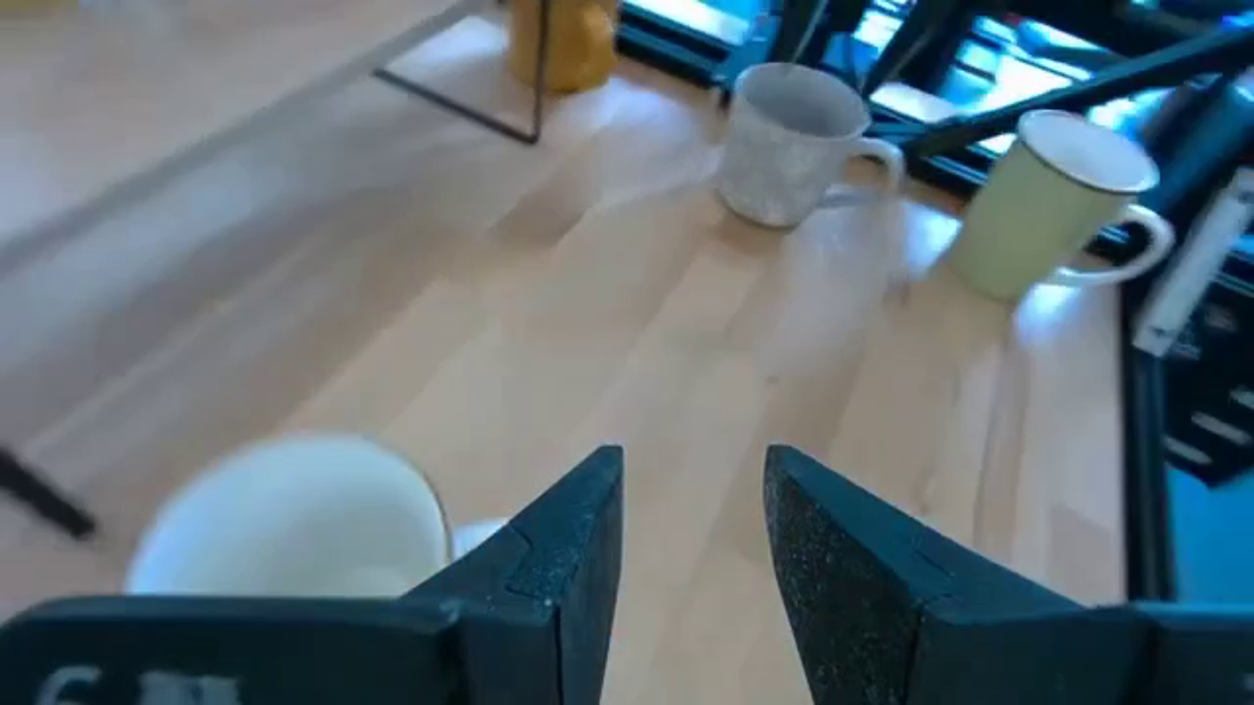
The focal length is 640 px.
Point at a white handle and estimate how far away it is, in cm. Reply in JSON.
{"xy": [1139, 214], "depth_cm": 45.1}
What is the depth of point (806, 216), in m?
0.536
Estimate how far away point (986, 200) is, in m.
0.505
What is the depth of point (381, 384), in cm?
38.5
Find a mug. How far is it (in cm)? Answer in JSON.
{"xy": [790, 138], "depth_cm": 45.9}
